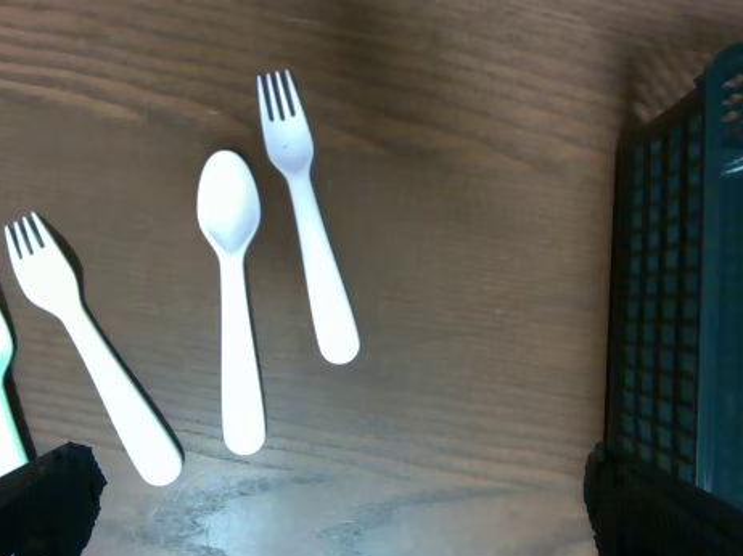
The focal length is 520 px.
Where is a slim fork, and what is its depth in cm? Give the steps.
Location: (285, 122)
Opposite edges: (271, 72), (344, 362)
Span in the image = √((344 − 271)² + (362 − 72)²) = 299 px
Real span ≈ 16.5 cm
Distance from the camera = focal length × real span / span in the image = 520 × 16.5 / 299 = 28.7 cm
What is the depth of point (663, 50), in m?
0.312
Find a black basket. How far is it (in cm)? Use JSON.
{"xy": [738, 209], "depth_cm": 30.5}
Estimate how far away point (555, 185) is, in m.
0.302
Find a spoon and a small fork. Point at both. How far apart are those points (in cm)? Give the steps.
Spoon: at (227, 190), depth ≈ 27.8 cm
Small fork: at (45, 273), depth ≈ 27.0 cm
Difference in the image plane ≈ 10.3 cm
Depth difference = 27.8 − 27.0 = 0.8 cm
Distance = √(difference in the image plane² + depth difference²) = √(10.3² + 0.8²) = 10.3 cm
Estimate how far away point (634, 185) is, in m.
0.284
